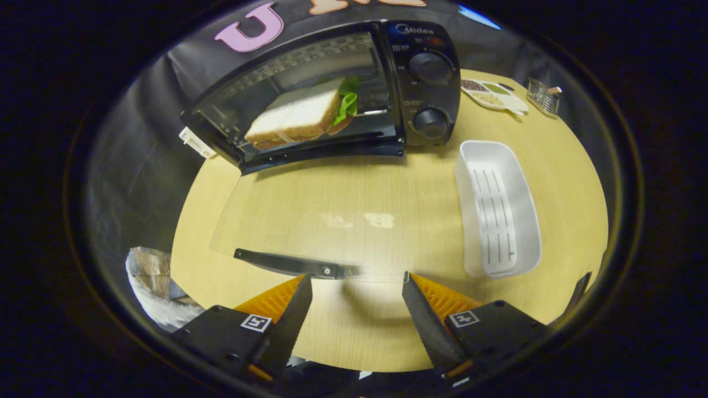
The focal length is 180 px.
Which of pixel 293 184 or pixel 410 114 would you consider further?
pixel 293 184

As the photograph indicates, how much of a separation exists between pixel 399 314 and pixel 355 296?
0.052 metres

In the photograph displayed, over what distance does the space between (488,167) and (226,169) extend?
0.496 m

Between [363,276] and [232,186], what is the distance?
31.0 centimetres

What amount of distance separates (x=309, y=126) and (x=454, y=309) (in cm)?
19.3

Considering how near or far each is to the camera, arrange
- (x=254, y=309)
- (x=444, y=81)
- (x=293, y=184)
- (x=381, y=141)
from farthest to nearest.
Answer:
1. (x=293, y=184)
2. (x=381, y=141)
3. (x=444, y=81)
4. (x=254, y=309)

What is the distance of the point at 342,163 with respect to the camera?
0.239 m

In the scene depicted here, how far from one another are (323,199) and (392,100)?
0.154m

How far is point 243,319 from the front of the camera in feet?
0.190

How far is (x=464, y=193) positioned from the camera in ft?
0.523

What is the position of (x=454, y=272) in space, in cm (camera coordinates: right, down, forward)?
(9.8, 7.8, 15.4)

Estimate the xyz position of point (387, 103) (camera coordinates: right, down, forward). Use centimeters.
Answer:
(3.0, -12.2, 15.8)

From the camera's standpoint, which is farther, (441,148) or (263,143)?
(441,148)

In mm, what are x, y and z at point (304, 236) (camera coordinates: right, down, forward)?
(-66, 43, 214)

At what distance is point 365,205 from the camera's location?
207mm

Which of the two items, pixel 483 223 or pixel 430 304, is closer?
pixel 430 304

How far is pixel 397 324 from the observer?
146 mm

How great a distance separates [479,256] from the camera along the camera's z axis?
0.387ft

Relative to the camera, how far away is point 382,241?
187 millimetres

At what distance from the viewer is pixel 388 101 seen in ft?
0.504

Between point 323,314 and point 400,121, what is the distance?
0.259 m

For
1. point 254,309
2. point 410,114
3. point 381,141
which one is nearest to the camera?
point 254,309

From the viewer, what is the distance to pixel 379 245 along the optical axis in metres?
0.186
